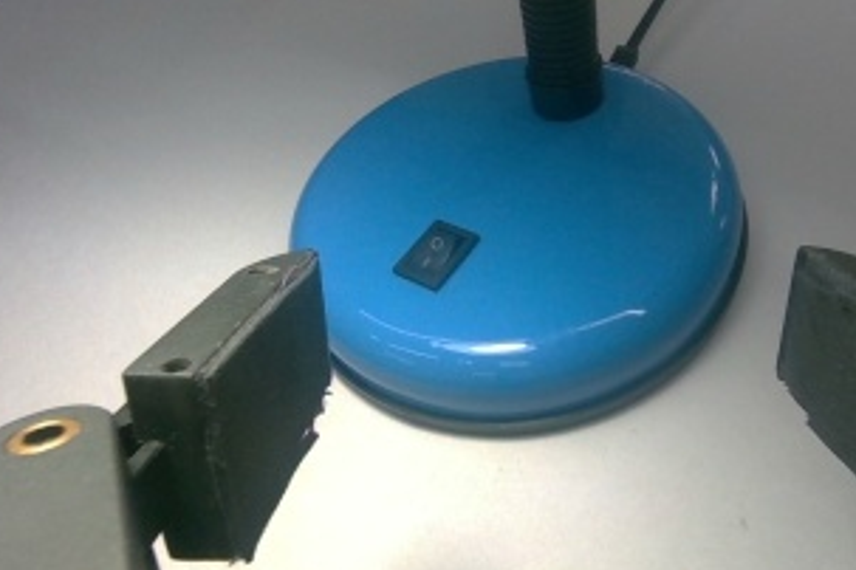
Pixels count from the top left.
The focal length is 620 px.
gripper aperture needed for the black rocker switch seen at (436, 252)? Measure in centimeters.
Looks like 2.1 centimeters.

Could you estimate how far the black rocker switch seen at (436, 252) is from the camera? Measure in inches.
Approximately 6.6 inches.

